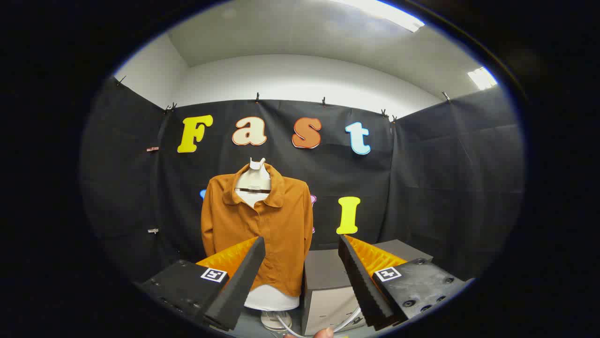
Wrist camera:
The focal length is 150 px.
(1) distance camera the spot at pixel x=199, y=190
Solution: 0.801 metres
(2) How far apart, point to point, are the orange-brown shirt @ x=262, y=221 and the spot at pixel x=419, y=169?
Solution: 1.012 metres
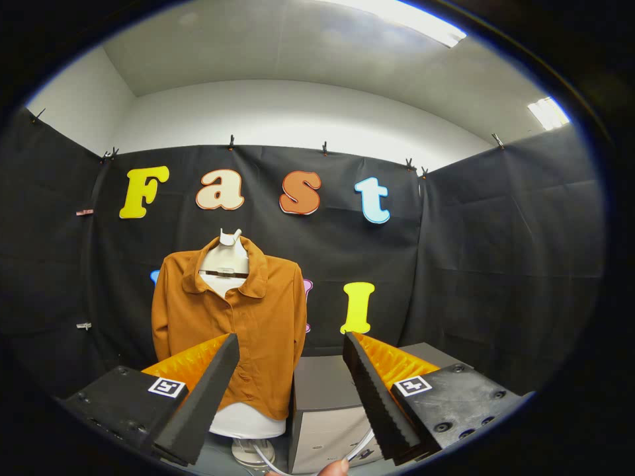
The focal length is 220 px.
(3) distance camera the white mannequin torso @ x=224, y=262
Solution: 0.513 metres
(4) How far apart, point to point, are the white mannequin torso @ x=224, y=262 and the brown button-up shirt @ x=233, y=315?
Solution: 0.159 metres
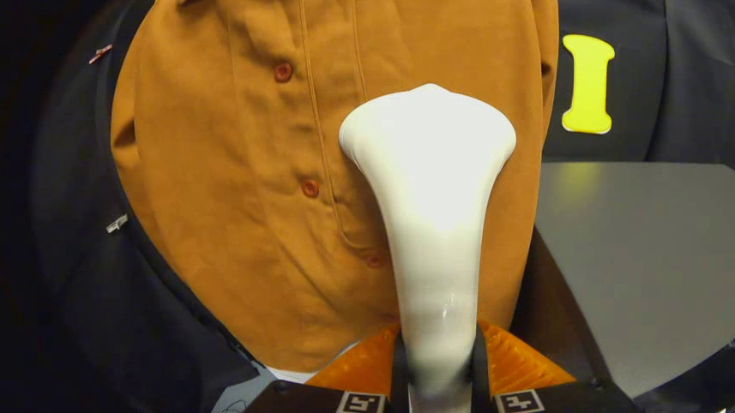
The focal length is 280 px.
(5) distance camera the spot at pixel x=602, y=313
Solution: 0.103 metres
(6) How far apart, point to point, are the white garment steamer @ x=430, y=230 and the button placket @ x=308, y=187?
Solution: 0.116 metres
